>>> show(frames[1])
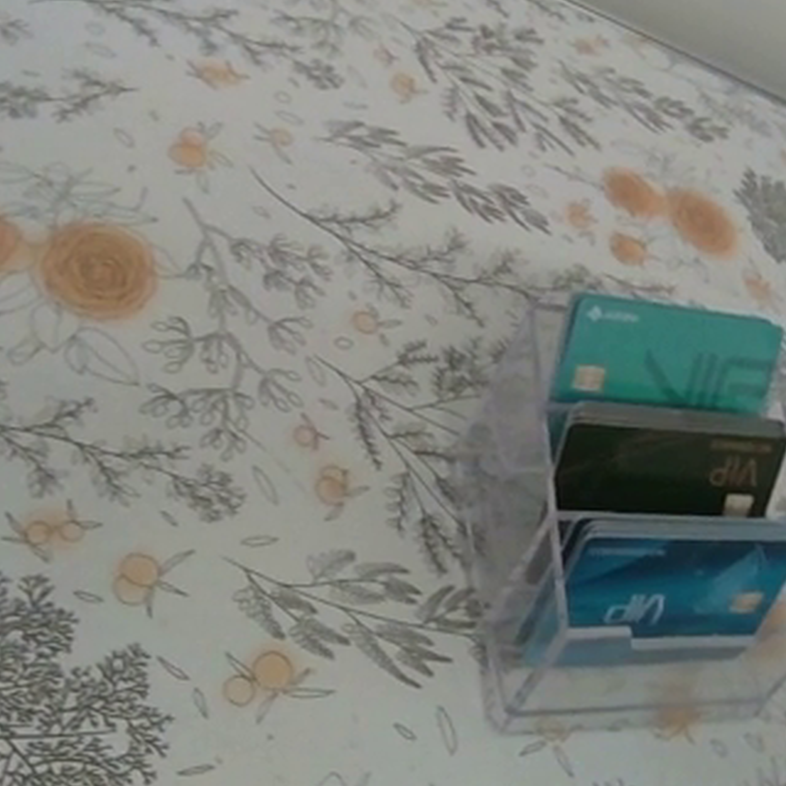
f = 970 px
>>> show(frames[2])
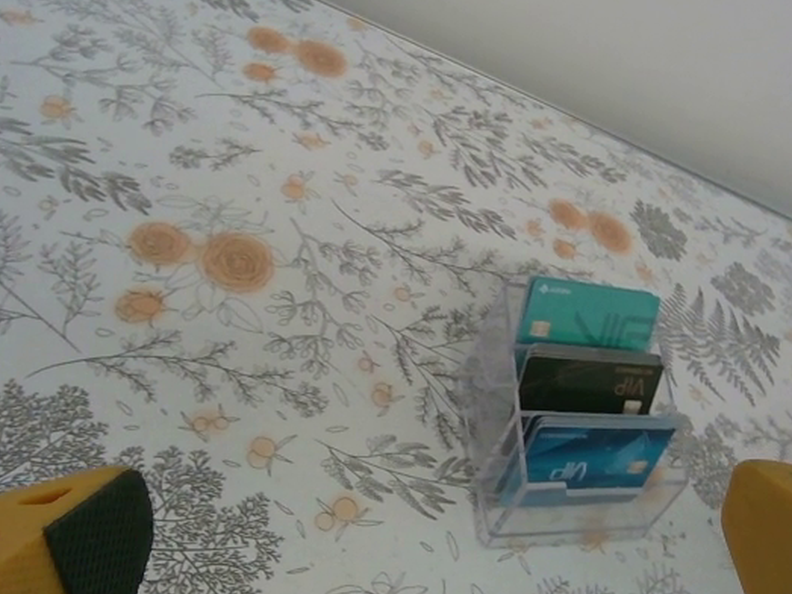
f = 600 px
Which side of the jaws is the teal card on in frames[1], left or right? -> right
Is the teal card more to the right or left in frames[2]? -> right
